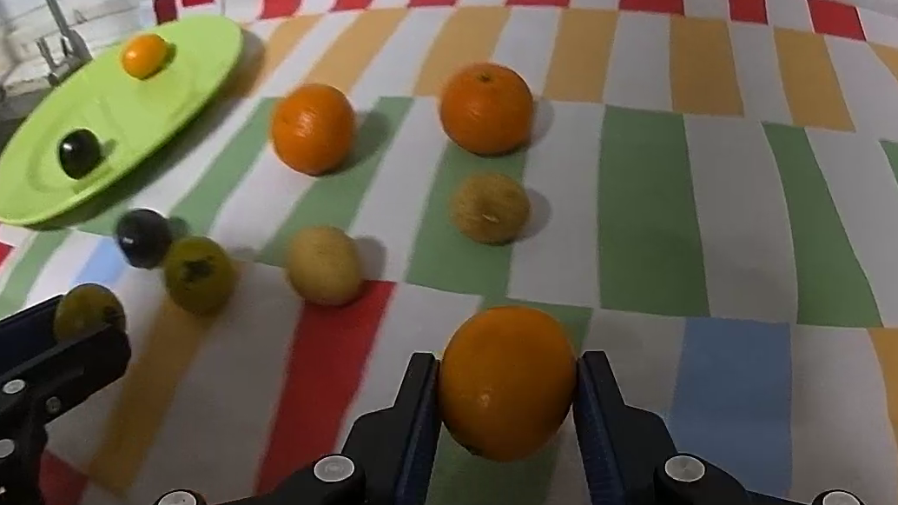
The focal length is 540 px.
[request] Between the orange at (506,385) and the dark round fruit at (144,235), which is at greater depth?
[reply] The dark round fruit
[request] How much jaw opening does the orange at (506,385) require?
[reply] 1.1 inches
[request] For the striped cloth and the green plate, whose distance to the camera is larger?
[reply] The green plate
